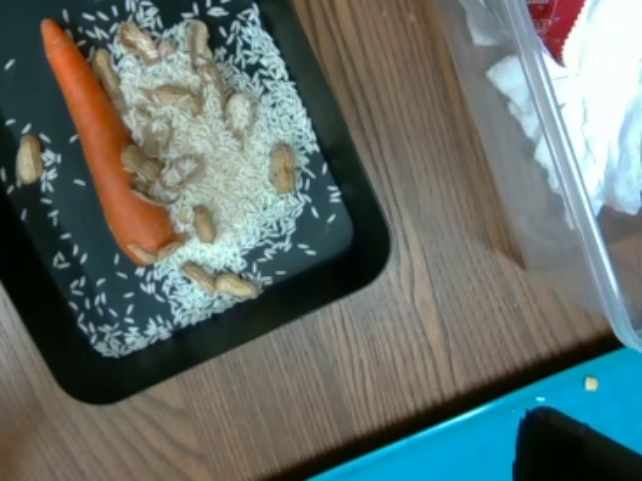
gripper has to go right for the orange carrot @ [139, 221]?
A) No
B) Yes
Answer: A
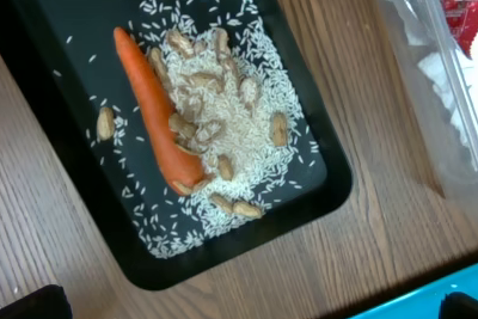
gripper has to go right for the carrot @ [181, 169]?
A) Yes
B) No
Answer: B
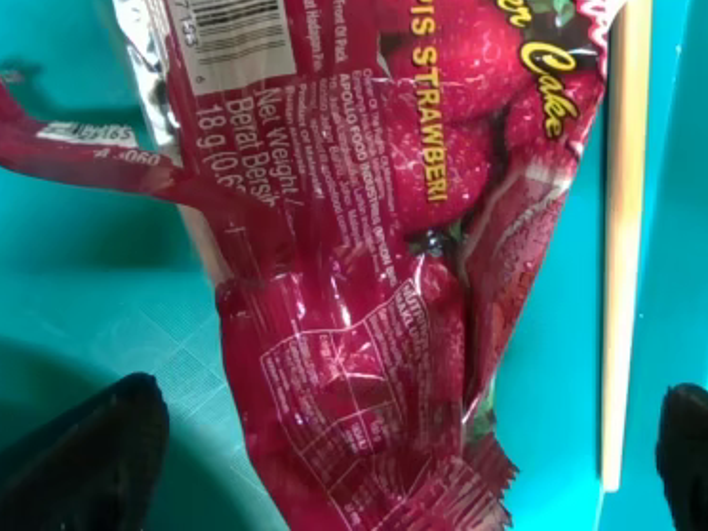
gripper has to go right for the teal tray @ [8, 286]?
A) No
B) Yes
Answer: A
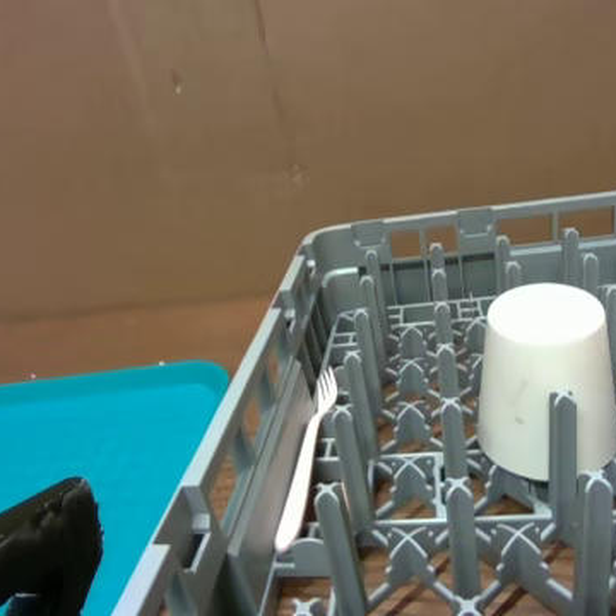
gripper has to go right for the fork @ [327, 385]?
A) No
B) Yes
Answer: A
